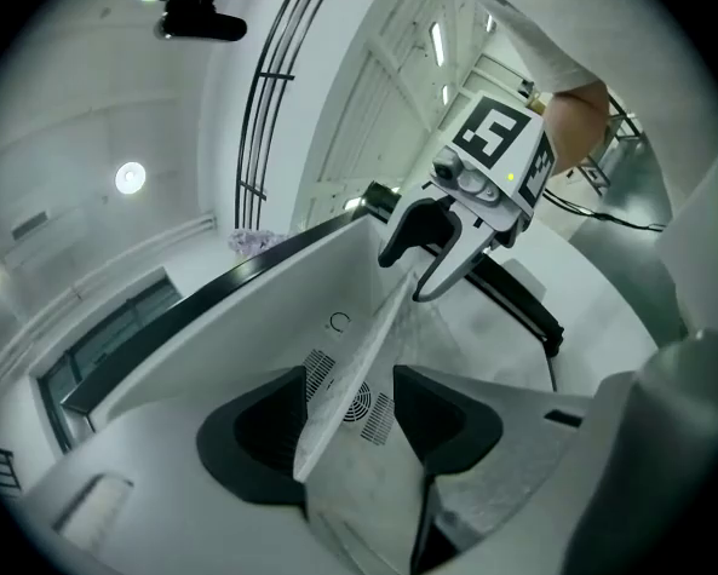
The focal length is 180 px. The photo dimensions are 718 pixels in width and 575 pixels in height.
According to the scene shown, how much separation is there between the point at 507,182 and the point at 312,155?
214.8 cm

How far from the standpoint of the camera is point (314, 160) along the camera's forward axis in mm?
1736

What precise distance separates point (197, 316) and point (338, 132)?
274.2cm

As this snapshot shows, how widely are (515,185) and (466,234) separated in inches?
2.30

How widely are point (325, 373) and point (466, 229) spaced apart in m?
0.30

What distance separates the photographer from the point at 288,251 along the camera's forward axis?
0.559 feet

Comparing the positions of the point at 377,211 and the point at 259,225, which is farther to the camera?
the point at 259,225

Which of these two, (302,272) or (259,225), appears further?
(259,225)

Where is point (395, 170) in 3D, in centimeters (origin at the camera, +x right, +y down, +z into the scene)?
(98.3, -315.4, 433.5)

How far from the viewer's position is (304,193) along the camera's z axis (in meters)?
2.01

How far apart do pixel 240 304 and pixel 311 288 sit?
0.12m

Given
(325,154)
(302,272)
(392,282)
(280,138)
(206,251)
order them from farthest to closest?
1. (206,251)
2. (325,154)
3. (280,138)
4. (392,282)
5. (302,272)

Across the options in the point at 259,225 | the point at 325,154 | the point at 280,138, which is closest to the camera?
the point at 280,138

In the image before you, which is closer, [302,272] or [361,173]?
[302,272]

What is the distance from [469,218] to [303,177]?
2147mm

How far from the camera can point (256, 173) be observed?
2.09 metres

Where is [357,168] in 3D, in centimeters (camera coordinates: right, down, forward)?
(-1.8, -214.4, 293.7)

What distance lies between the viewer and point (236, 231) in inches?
9.19

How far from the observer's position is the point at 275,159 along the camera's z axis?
1805mm

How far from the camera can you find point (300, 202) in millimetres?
2078

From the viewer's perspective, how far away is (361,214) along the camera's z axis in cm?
28.1

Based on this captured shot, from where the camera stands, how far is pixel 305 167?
1.71 meters

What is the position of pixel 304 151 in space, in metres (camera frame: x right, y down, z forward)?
(-0.564, -1.407, 1.582)
